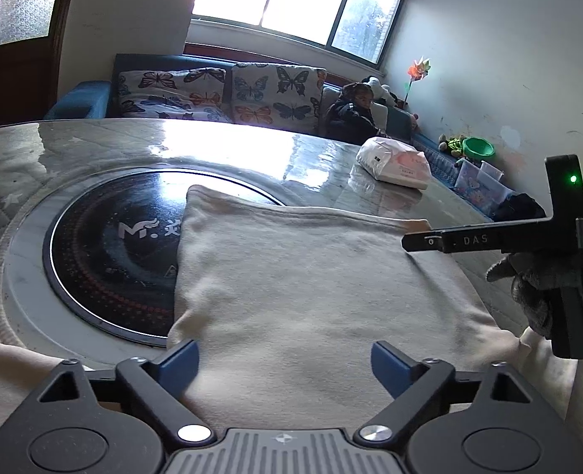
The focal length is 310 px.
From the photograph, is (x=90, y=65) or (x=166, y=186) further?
(x=90, y=65)

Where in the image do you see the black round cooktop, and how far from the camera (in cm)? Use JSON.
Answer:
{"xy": [116, 255], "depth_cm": 19.9}

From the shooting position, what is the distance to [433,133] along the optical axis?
239.7 centimetres

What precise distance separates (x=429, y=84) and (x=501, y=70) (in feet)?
2.432

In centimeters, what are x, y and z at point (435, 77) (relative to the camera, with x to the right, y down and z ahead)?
(127.6, -145.8, 231.0)

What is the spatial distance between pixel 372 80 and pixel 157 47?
1615 mm

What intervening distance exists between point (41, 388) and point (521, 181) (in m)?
2.433

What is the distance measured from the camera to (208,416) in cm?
11.7

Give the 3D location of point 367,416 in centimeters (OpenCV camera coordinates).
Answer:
(4.1, 9.4, 14.2)

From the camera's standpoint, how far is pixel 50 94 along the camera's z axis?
49.78 inches

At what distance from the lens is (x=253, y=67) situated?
1.613 m

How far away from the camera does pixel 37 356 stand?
0.343 feet

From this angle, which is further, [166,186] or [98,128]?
[98,128]

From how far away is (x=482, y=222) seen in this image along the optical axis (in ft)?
1.756

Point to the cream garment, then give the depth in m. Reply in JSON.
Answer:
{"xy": [305, 293], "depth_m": 0.217}

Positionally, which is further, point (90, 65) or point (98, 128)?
point (90, 65)

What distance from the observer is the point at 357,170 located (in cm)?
51.0

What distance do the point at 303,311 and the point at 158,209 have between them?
0.158m

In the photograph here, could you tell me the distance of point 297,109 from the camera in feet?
5.963
